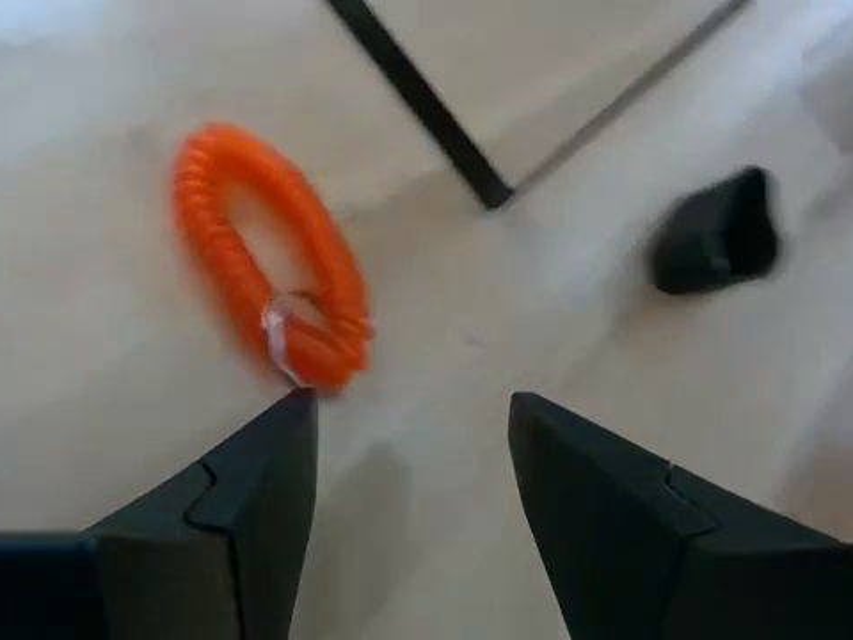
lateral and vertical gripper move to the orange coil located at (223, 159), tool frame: left 41 millimetres; up 46 millimetres
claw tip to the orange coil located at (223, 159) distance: 71 millimetres
